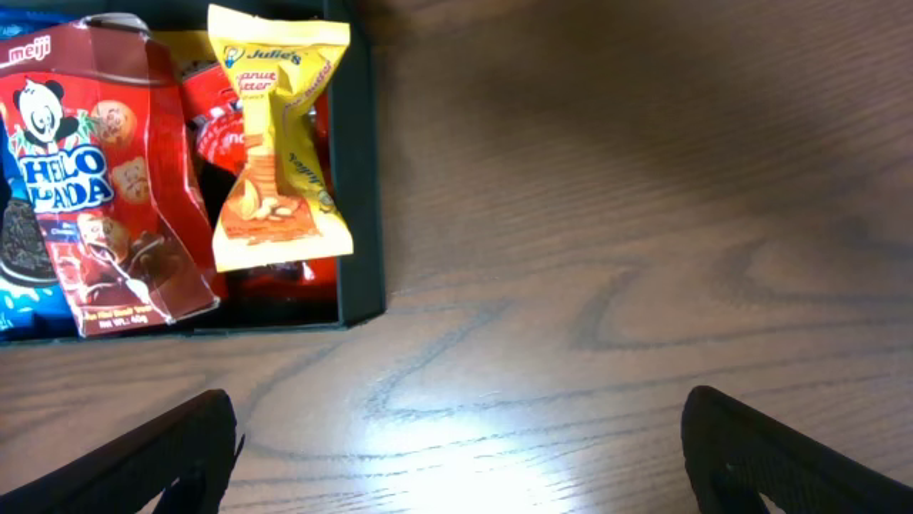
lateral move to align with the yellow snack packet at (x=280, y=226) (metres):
left 0.08
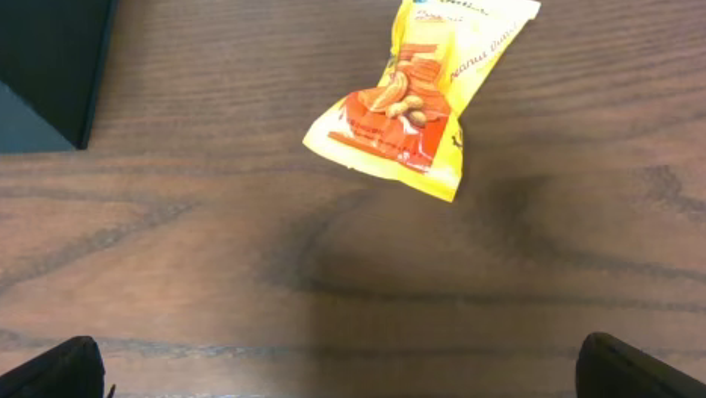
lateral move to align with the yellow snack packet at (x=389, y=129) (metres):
right 0.02
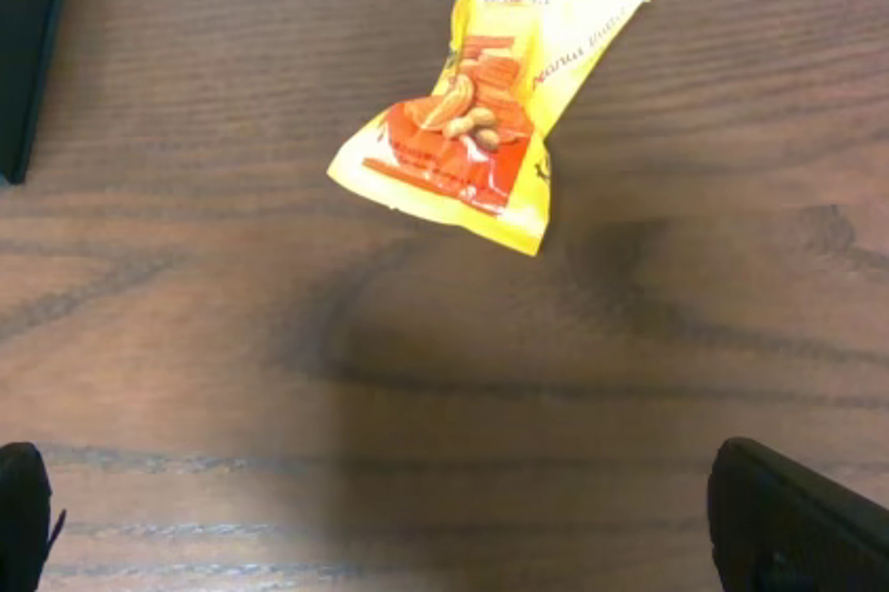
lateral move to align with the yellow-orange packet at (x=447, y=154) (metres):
right 0.02
